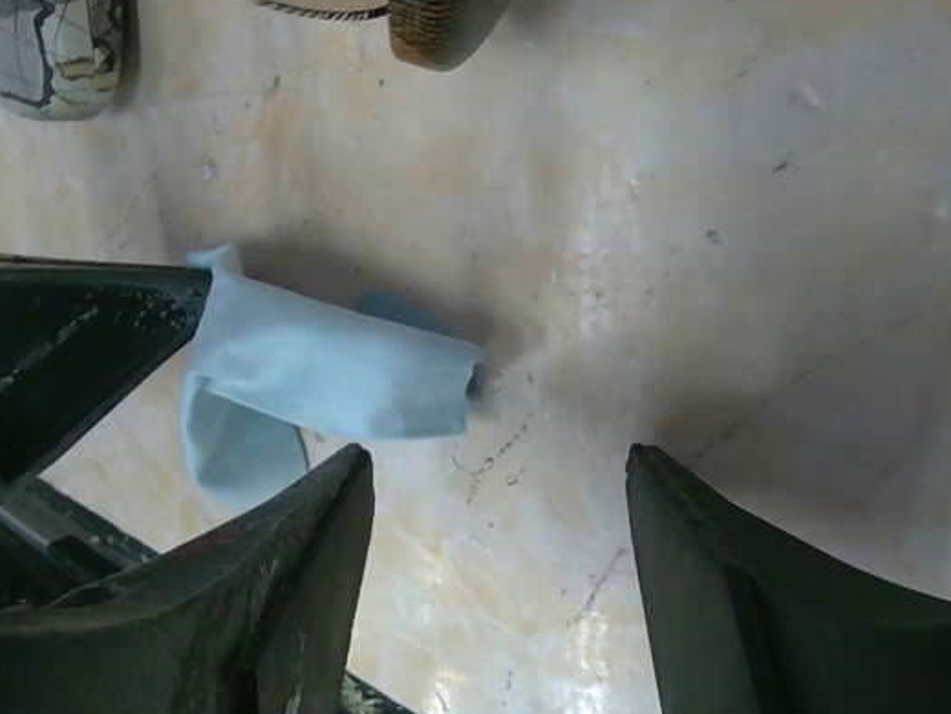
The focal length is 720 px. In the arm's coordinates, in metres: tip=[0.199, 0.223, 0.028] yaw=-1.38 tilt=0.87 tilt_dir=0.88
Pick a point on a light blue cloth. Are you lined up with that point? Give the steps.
Light blue cloth: at (280, 359)
Spot straight below the gripper: (557, 433)
Offset right in the picture ≈ -0.067 m
Offset up in the picture ≈ 0.012 m
Picture right, in the arm's axes = (cos(yaw), sin(yaw)) = (cos(-1.38), sin(-1.38)) = (0.190, -0.982)
Picture up, in the arm's axes = (-sin(yaw), cos(yaw)) = (0.982, 0.190)
Move = offset right · picture right + offset up · picture up = -0.067 · (0.190, -0.982) + 0.012 · (0.982, 0.190) = (-0.001, 0.068) m
Goal = tip + move = (0.199, 0.223) + (-0.001, 0.068) = (0.198, 0.291) m
Distance to move = √((-0.001)² + 0.068²) = 0.068 m
Lined up (within 0.02 m)? 0.068 ≥ 0.02, so no
